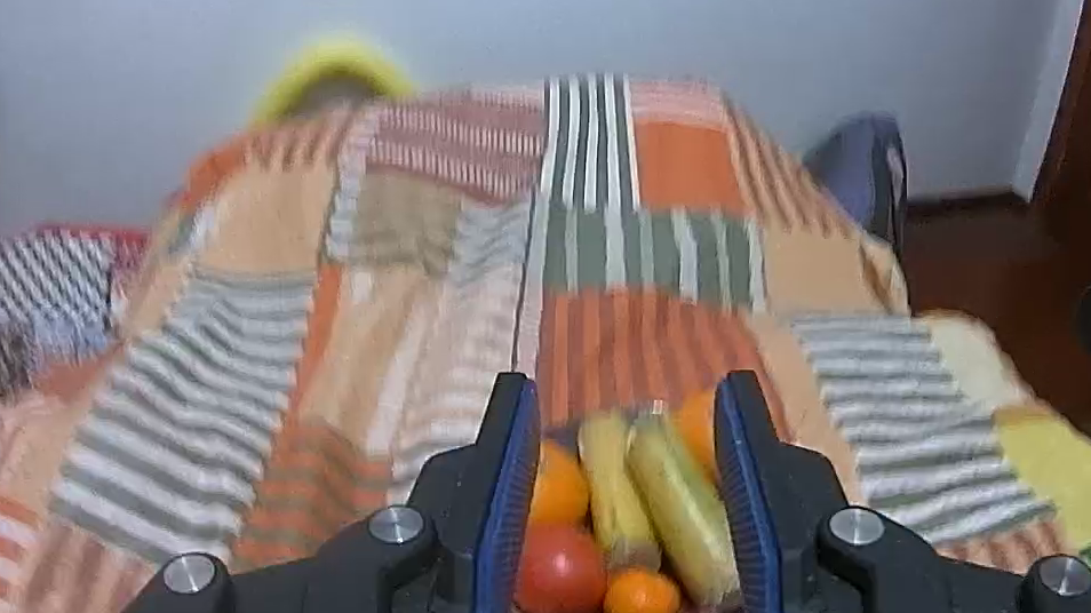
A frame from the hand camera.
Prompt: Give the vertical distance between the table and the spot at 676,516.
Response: 3.7 cm

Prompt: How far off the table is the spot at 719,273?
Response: 0.0 cm

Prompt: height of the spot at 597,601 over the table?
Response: 1.8 cm

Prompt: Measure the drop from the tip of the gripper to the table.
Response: 23.0 cm

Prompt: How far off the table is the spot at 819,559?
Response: 25.3 cm

